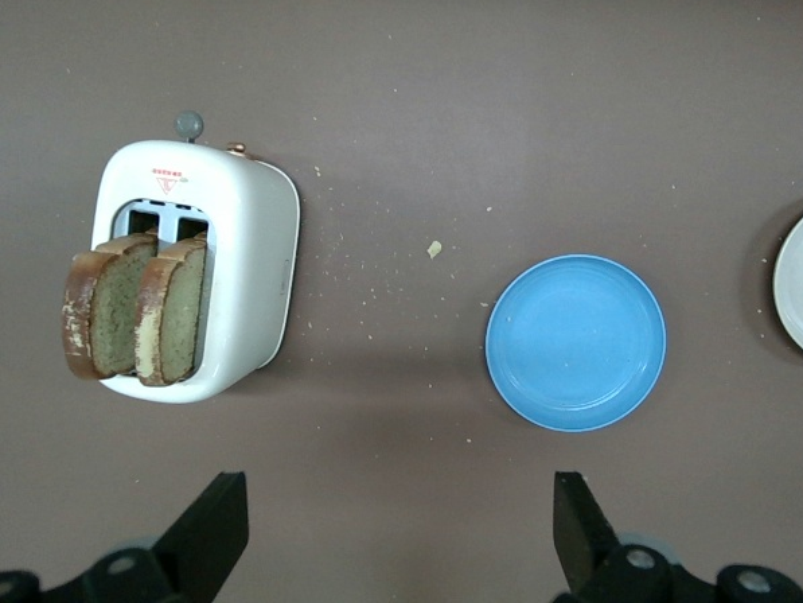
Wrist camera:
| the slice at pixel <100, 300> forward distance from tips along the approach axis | 8 inches |
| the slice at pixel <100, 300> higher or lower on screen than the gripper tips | Higher |
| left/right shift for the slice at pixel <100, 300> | Left by 9 inches |
